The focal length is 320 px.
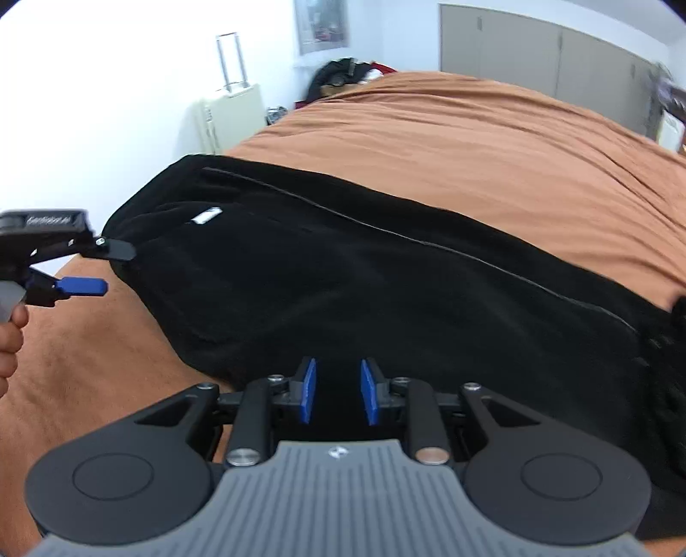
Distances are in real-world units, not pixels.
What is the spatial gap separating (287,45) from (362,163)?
1950mm

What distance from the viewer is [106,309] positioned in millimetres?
237

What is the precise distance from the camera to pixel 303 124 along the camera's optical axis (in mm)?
564

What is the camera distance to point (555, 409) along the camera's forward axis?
0.141 meters

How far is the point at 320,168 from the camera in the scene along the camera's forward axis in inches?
15.73

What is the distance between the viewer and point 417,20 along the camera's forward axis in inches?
87.14

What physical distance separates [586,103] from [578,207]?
2.867 m

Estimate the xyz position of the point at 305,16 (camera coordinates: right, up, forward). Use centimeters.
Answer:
(-25.0, 189.1, 163.8)

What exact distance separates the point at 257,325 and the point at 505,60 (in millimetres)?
3192

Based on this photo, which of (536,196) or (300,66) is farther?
(300,66)

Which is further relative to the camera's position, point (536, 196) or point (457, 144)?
point (457, 144)

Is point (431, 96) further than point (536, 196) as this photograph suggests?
Yes

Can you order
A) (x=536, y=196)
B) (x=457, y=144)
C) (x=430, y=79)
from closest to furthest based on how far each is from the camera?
(x=536, y=196) < (x=457, y=144) < (x=430, y=79)

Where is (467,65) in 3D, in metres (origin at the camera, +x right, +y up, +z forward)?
(1.191, 2.072, 2.304)

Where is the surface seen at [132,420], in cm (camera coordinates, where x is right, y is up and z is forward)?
(-5.2, -3.3, 6.3)

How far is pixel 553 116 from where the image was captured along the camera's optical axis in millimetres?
601

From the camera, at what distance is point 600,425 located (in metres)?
0.128

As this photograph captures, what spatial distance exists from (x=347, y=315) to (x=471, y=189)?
25.5cm

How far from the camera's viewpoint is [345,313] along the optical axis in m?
0.192

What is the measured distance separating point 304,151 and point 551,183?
0.365 metres

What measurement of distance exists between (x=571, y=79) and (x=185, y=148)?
306.8 centimetres

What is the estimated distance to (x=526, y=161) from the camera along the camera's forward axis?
0.408 m

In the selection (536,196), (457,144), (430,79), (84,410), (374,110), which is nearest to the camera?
(84,410)
